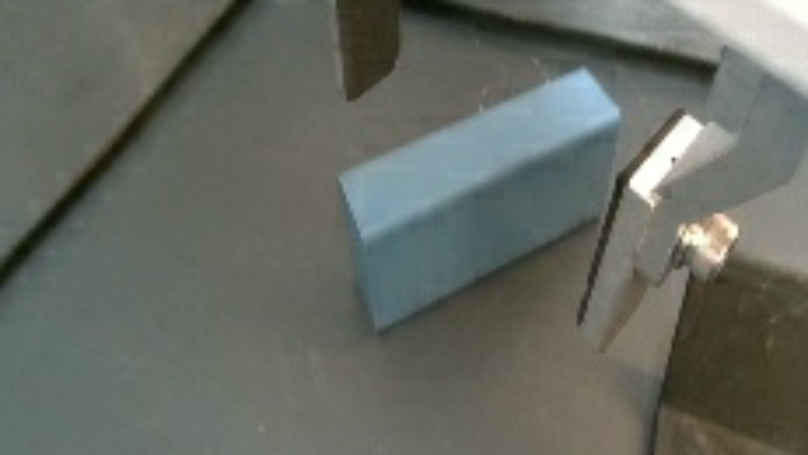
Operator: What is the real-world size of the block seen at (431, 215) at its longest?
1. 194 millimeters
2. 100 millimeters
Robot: 2
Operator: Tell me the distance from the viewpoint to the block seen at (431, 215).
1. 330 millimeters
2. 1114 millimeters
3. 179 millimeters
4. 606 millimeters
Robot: 3
